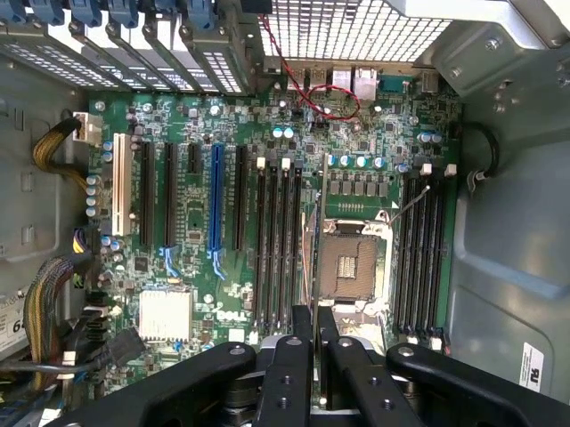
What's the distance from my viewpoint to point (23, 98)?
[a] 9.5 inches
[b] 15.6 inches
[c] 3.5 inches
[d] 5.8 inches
[a] 9.5 inches
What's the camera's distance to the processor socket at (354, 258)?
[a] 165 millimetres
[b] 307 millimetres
[b] 307 millimetres
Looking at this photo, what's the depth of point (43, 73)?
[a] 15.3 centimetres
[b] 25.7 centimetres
[b] 25.7 centimetres
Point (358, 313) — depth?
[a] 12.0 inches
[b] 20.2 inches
[a] 12.0 inches
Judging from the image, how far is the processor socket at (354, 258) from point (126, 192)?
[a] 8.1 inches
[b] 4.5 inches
[a] 8.1 inches
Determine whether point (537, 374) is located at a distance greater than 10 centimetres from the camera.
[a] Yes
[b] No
[a] Yes
